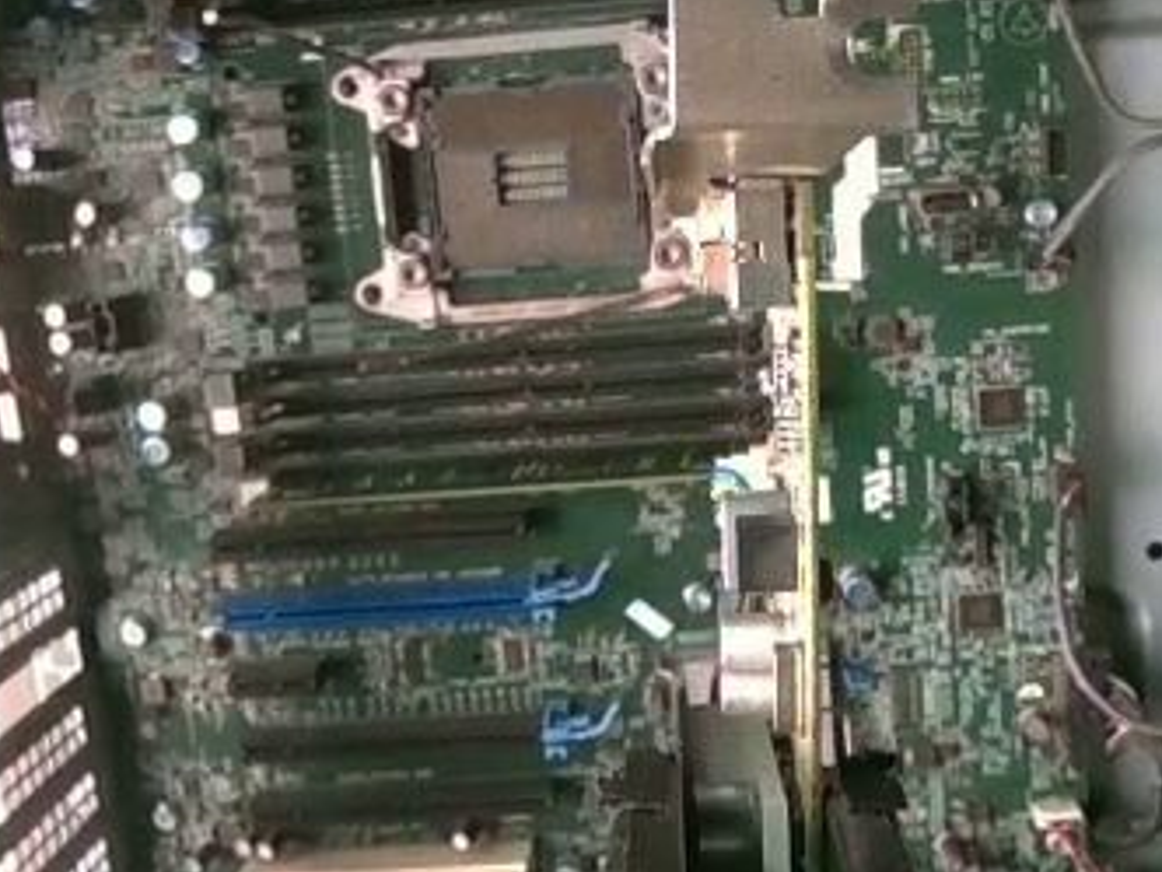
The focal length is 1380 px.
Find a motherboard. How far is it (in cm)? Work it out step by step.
Pixel: (558, 330)
Edge pixels: (54, 406), (1071, 342)
Size in pixels = √((1071 − 54)² + (406 − 342)²) = 1019 px
True size ≈ 28.0 cm
Depth = focal length × true size / size in pixels = 1380 × 28.0 / 1019 = 37.9 cm
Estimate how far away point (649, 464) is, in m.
0.38
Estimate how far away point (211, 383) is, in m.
0.38
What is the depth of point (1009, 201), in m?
0.37
